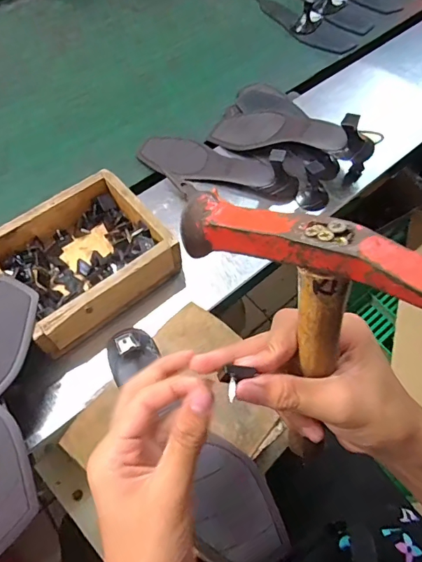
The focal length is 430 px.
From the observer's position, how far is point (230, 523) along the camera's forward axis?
37.9 centimetres

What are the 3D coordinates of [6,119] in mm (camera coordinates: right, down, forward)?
(-331, -263, 697)

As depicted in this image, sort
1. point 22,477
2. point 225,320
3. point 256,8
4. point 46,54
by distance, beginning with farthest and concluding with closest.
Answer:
point 256,8
point 46,54
point 225,320
point 22,477

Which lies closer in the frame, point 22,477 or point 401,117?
point 22,477

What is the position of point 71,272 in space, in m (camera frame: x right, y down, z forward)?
(-0.164, -0.010, 0.511)

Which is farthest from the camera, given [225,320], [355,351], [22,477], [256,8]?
[256,8]

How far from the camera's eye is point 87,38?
2.588ft

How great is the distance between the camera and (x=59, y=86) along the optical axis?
0.734m

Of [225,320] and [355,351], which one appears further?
[225,320]

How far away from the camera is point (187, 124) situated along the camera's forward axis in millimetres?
680

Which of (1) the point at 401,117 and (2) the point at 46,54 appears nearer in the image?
(1) the point at 401,117

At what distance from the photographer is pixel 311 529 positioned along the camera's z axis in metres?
0.523

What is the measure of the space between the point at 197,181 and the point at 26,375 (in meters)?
0.315

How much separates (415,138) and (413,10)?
1.390 feet

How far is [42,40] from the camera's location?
0.780m

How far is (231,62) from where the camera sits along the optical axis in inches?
30.03

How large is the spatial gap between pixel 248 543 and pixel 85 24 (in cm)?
88.0

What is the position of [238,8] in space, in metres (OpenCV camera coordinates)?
(0.056, -0.550, 0.839)

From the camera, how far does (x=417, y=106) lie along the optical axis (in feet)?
2.187

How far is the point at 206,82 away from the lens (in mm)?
734

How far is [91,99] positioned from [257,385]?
0.643 meters

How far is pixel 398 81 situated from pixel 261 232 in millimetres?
656

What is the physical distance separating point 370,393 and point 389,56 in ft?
2.313
